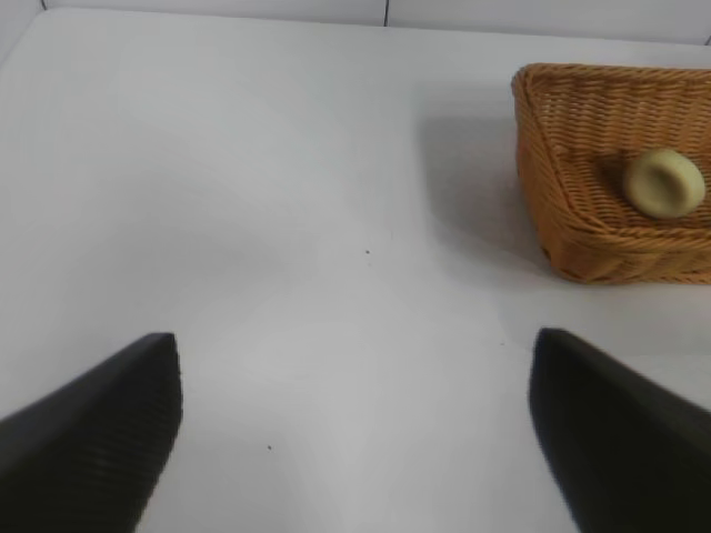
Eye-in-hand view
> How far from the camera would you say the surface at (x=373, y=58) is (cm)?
approximately 63.6 centimeters
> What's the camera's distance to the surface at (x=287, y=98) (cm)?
approximately 58.2 centimeters
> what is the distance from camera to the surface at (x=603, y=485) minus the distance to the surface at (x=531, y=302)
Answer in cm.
approximately -34.8 centimeters
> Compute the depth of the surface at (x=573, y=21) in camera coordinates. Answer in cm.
approximately 67.8 centimeters
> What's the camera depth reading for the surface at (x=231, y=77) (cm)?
approximately 59.7 centimeters
